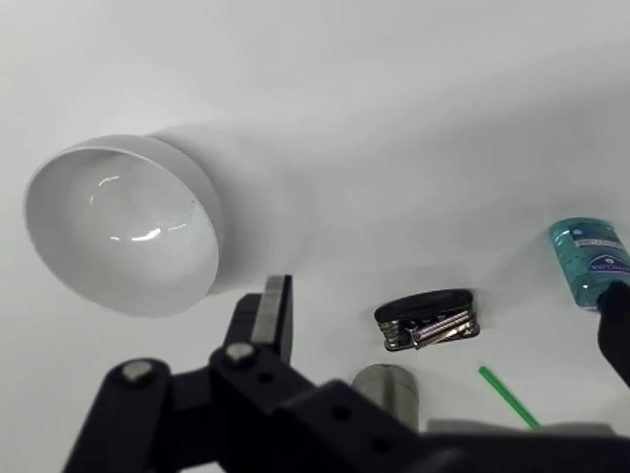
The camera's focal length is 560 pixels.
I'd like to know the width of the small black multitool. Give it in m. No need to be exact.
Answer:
0.05
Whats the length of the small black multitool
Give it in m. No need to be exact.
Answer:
0.09
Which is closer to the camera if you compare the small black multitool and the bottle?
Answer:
bottle
